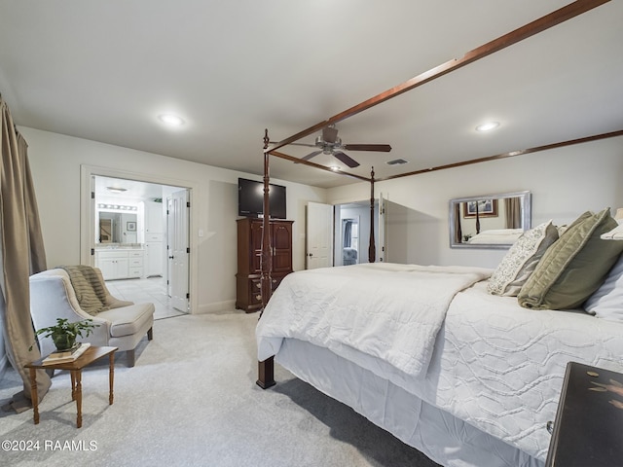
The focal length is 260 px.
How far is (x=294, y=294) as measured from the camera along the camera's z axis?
1875 mm

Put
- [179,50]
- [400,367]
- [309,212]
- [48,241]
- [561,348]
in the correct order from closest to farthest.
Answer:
[561,348] < [400,367] < [179,50] < [48,241] < [309,212]

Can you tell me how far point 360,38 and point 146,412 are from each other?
2.76 meters

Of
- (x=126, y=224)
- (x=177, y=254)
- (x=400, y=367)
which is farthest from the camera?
(x=126, y=224)

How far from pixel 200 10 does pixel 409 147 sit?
104 inches

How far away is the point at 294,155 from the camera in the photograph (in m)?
3.60

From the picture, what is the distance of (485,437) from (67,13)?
114 inches

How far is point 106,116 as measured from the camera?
2.54 metres

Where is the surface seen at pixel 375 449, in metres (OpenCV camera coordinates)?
(0.36, 1.23, 1.49)

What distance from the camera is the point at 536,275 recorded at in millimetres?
1146

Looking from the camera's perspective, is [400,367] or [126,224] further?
[126,224]

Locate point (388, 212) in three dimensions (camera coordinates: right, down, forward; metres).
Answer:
(1.45, -0.39, 4.90)

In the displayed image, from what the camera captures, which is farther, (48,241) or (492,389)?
(48,241)

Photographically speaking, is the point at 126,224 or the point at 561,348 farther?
the point at 126,224

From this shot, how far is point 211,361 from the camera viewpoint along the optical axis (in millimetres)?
2512

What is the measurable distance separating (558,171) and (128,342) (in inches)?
199

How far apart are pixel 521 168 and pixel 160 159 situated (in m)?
4.95

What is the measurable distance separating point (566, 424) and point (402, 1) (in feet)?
5.60

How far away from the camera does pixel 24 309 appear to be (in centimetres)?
193

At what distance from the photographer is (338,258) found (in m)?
6.33

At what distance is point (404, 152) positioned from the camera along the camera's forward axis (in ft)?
11.4

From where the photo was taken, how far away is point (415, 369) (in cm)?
118

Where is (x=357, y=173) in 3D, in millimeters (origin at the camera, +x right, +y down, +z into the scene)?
(809, -1047, 4582)
